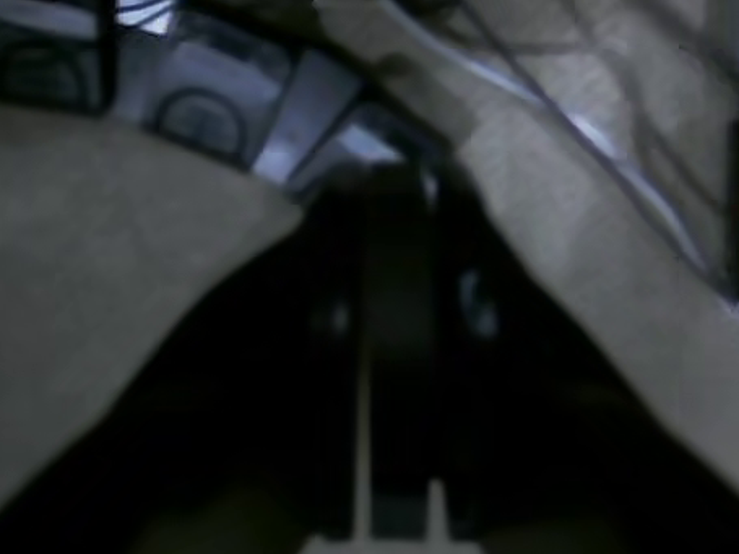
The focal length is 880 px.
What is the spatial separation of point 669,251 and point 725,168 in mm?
90

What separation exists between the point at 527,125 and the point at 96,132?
345mm

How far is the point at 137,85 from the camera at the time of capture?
2.153ft

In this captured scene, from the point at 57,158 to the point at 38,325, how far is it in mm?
173

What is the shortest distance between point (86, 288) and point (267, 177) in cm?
21.5

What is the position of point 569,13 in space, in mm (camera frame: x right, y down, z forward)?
(144, -190, 624)

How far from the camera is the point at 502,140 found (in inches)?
27.46

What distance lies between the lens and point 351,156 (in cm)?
65.5

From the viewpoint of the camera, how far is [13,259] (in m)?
0.78

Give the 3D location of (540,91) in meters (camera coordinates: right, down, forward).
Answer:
(0.129, -0.141, 0.659)

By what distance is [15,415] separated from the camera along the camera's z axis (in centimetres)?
87.1

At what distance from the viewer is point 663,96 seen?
641 millimetres

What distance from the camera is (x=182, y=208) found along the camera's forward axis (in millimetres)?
735

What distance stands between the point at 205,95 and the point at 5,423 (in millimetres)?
429

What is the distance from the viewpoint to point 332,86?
2.079 feet

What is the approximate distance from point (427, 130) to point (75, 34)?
26.5cm

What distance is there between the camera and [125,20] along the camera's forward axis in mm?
634

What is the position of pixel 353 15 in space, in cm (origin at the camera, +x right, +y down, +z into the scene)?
(-1.2, -19.7, 65.3)
